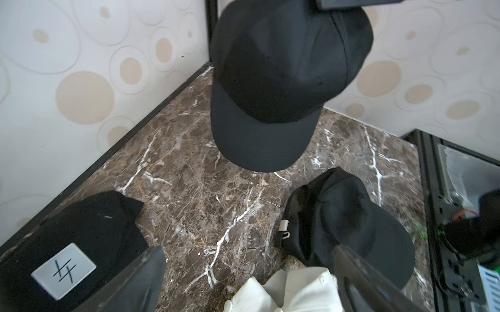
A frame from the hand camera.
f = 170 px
- Which way, left or right in the camera view, would the tag near 65,270 need to slide to close the horizontal gap with the black cap near 332,215?
- right
- If every pixel's x is replaced by the image width minus x, which side of the tag near 65,270 does the black cap near 332,215 land on, left or right?
- left
- In a y-up frame laid over the photo, is the y component of the offset vector from the black cap near 332,215 toward the tag near 65,270 negative or positive?
- negative
- If the photo were rotated 90 degrees clockwise, which would be further right: the black cap near 332,215 or the tag near 65,270?
- the black cap
